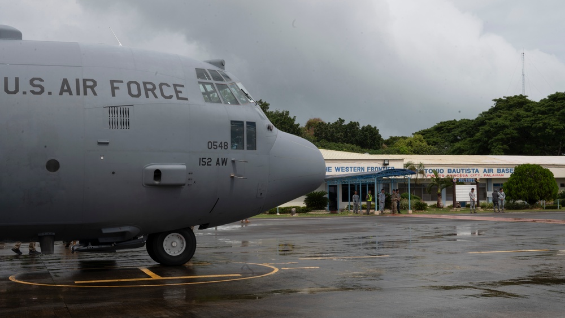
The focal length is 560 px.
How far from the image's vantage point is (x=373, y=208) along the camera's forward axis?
1940 inches

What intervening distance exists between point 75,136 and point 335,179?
3862 centimetres

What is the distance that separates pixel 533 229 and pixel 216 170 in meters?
18.3

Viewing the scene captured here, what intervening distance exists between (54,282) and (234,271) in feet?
12.6

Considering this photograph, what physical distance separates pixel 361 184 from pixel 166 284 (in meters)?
42.1

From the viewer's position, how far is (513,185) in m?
49.2

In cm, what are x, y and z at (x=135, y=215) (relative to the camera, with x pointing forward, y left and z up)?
(1194, 314, -121)

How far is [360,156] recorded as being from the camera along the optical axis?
55.3 metres

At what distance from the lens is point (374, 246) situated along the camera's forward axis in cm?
1823

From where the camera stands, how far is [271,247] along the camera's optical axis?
59.8 ft

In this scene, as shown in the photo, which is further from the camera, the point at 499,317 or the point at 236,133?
the point at 236,133

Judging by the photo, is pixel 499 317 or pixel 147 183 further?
pixel 147 183

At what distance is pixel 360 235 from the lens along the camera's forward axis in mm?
22875

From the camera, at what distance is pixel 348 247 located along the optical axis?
18109mm

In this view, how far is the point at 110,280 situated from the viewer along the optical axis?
1170cm

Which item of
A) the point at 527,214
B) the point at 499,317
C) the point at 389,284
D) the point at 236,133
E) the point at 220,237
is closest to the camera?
the point at 499,317

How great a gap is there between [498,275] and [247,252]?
7.49 m

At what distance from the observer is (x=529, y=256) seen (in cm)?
1523

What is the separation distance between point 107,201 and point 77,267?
333 centimetres

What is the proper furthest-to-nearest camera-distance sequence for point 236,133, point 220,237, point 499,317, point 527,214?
point 527,214 → point 220,237 → point 236,133 → point 499,317

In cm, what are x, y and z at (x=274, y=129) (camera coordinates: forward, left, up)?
(1382, 20, 74)

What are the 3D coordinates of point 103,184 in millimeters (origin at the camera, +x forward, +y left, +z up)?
(11391, 3655, -530)

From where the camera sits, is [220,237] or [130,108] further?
[220,237]
